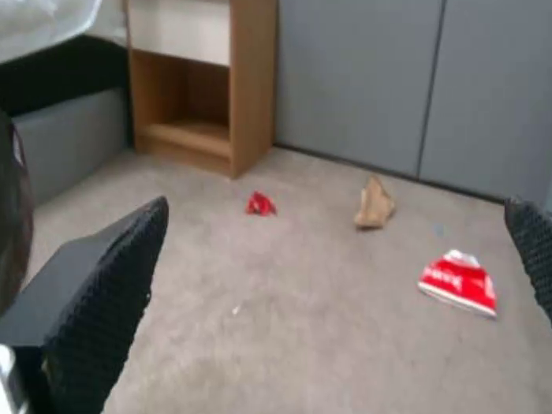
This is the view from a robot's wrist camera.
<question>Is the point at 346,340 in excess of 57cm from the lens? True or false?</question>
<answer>True.</answer>
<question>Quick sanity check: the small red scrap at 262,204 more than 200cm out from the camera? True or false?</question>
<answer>False.</answer>
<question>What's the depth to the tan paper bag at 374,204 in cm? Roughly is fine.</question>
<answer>118</answer>
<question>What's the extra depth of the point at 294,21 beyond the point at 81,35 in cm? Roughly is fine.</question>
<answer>24</answer>
